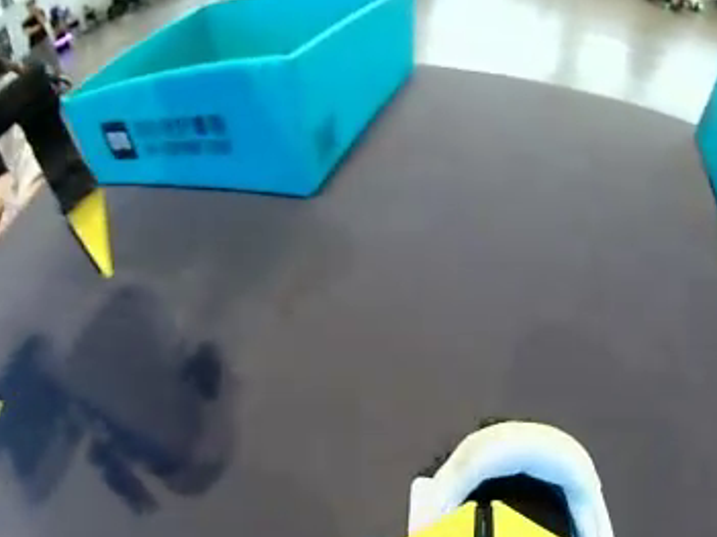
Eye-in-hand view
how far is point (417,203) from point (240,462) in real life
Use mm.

256 millimeters

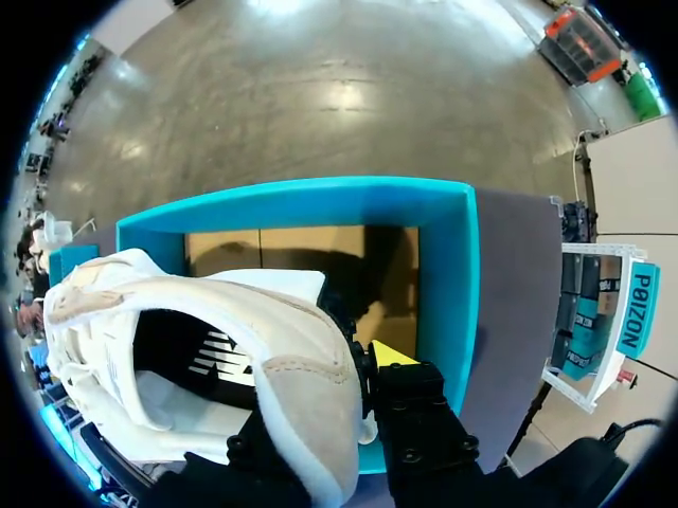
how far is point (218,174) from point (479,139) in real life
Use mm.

1569 millimeters

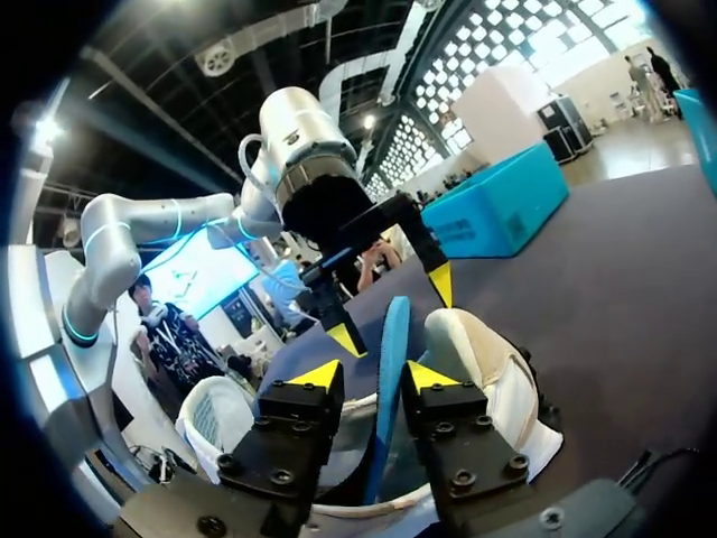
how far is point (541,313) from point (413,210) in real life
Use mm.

182 millimeters

